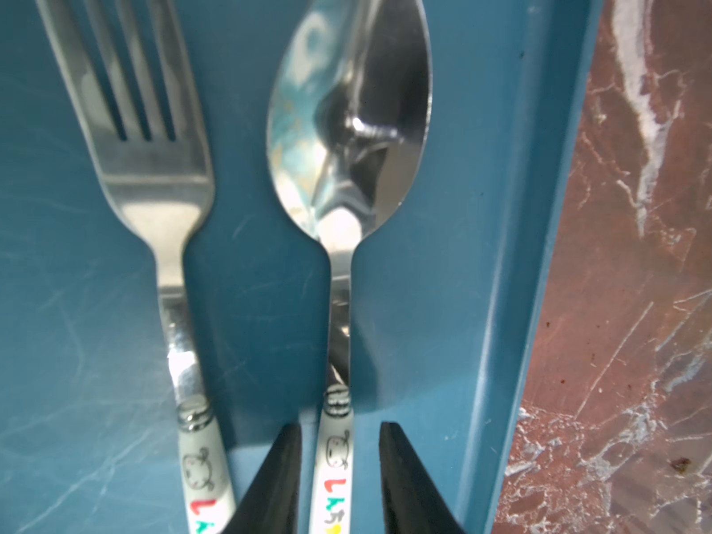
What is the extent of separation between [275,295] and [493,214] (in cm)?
7.1

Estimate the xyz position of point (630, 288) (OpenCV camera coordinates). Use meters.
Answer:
(0.114, 0.008, 0.132)

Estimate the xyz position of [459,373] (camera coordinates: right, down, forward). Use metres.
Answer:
(0.038, 0.037, 0.113)

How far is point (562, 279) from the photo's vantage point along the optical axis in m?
0.12

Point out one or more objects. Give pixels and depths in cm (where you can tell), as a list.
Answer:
- spoon [348, 130]
- blue tray [6, 253]: 6.2 cm
- fork [145, 161]: 6.3 cm

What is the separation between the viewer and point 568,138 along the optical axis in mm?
84

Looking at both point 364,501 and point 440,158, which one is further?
point 364,501

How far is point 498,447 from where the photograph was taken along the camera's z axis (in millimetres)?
120

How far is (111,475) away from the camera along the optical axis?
8.5 cm

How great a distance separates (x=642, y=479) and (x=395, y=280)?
0.21 metres

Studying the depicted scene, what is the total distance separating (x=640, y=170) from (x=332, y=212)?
0.382ft

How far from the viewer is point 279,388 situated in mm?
92

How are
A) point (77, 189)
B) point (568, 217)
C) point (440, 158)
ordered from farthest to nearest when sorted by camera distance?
point (568, 217) > point (440, 158) > point (77, 189)

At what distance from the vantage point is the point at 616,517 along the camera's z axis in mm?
193

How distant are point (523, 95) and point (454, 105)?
22 millimetres

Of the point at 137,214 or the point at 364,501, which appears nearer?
the point at 137,214

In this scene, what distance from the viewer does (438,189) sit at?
0.09 m

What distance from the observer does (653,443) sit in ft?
0.58
